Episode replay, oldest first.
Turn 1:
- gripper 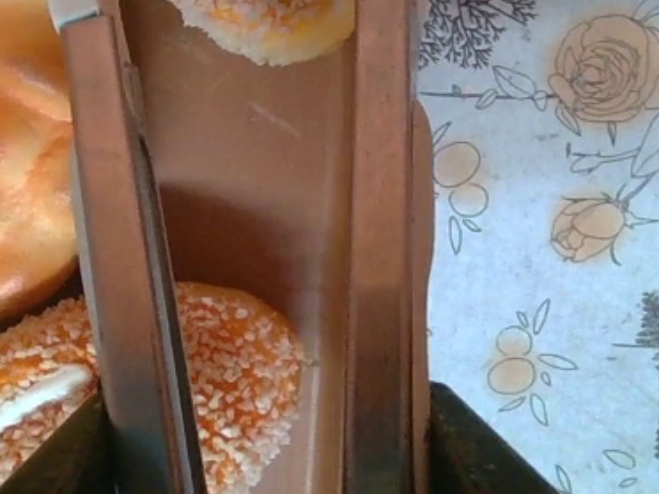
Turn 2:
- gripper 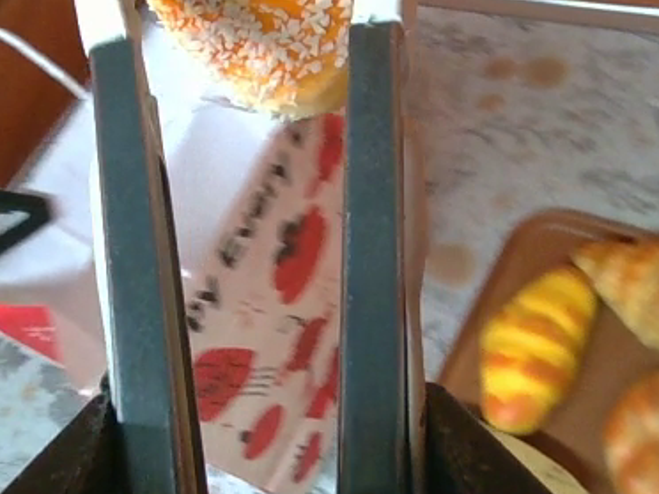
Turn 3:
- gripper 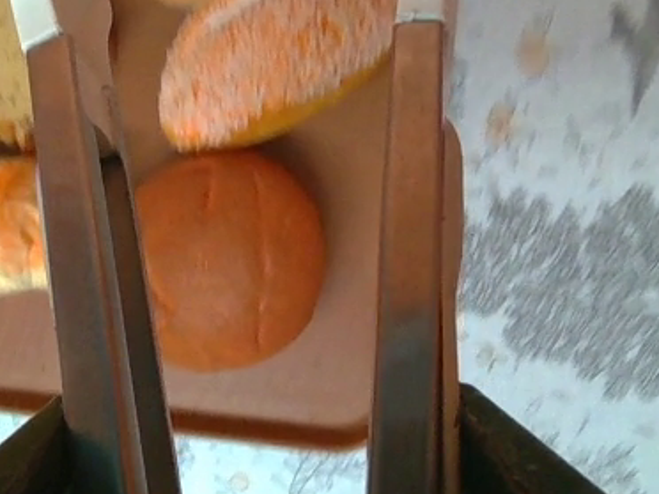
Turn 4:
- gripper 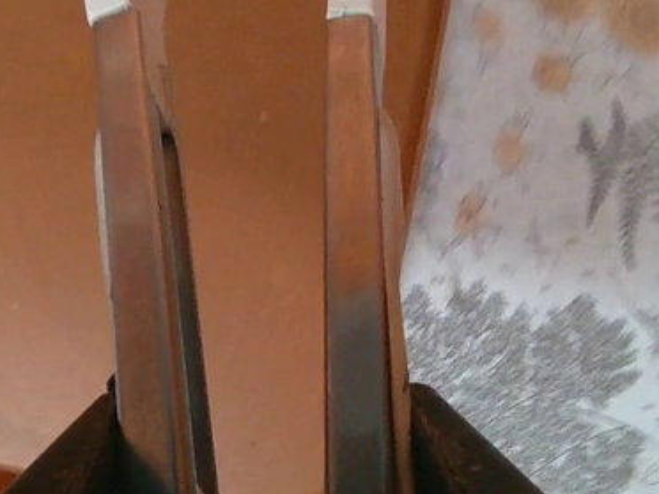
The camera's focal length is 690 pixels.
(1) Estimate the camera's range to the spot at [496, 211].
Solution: Somewhere near 31.3cm.
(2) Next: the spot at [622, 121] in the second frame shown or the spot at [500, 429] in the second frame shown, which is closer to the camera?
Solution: I'd say the spot at [500, 429] in the second frame shown.
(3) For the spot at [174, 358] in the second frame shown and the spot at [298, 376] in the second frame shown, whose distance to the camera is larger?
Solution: The spot at [298, 376] in the second frame shown is farther.
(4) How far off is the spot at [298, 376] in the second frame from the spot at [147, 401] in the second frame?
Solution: Best guess: 35.1cm.
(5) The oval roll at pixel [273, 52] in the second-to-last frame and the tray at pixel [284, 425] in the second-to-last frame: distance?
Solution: It comes to 16.3cm.
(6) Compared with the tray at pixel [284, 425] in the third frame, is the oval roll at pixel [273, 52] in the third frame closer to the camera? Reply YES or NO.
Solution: YES
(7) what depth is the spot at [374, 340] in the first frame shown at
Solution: 8.5cm, roughly.
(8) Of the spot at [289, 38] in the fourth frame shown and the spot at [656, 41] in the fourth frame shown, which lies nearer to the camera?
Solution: The spot at [289, 38] in the fourth frame shown is closer.
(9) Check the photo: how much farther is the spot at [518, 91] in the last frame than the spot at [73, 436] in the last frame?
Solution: That's about 24.2cm.
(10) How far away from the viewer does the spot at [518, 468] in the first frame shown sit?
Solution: It's 7.3cm away.
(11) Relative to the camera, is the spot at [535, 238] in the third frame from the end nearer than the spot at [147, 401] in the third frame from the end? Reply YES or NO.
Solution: NO
